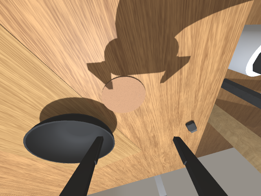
Q1. Could you work out the distance between the bowl at 67,138 and the plug at 191,126? A rough figure will do.
A1. 359 millimetres

Q2. Out of the plug at 191,126 and the coaster at 123,94, which one is the farther away?
A2. The plug

Q3. How much is the distance from the surface at 45,170 to the coaster at 123,94? A rough figure will do.
A3. 434 millimetres

Q4. how far away is the bowl at 67,138 from the camera in this shot
A rough figure will do.
A4. 244 millimetres

